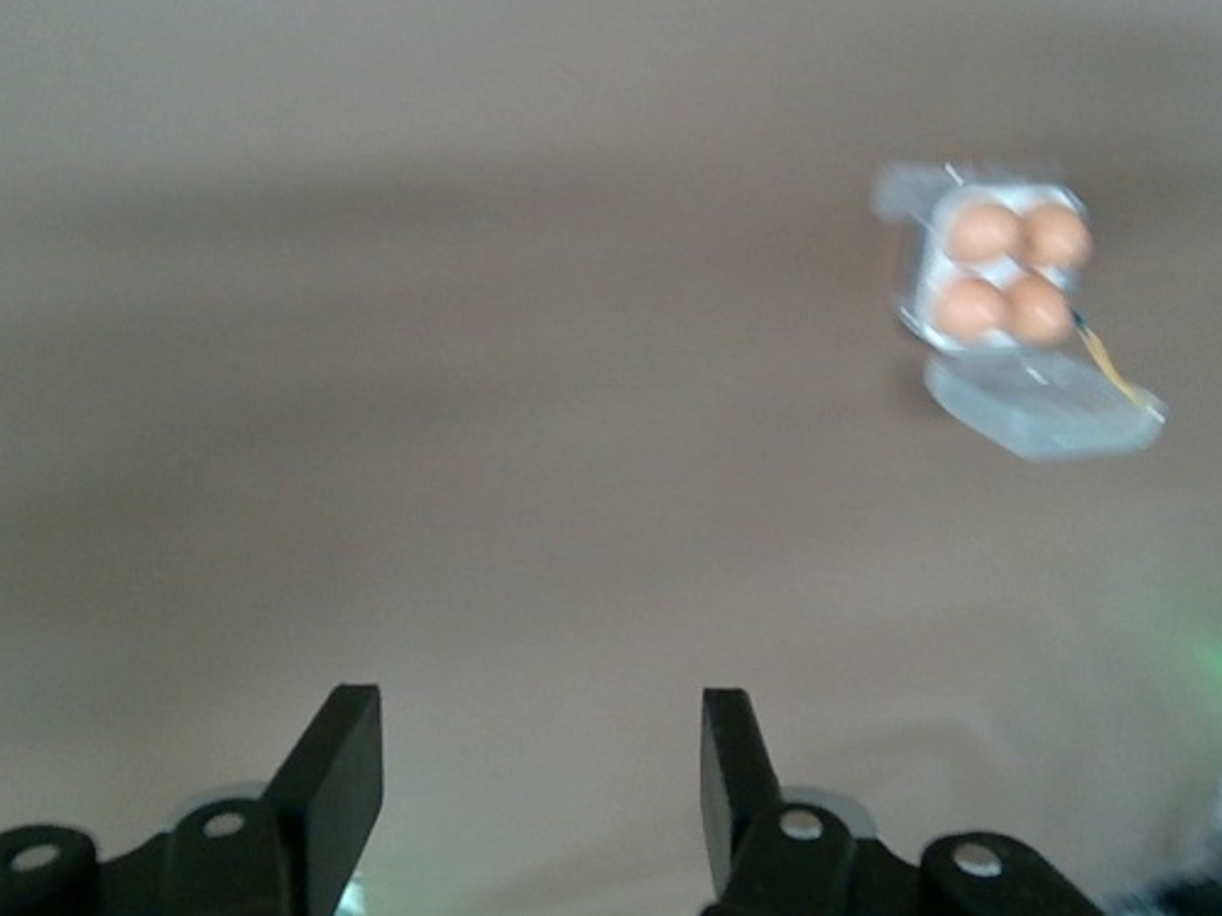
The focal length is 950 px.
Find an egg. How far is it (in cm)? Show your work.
Pixel: (970, 304)
Opposite edges: (938, 294), (999, 324)
Size in the image = √((999 - 938)² + (324 - 294)²) = 68 px
True size ≈ 4.2 cm
Distance = focal length · true size / size in the image = 950 · 4.2 / 68 = 58.7 cm
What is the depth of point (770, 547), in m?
0.654
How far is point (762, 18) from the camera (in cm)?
51.6
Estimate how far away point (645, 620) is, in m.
0.647
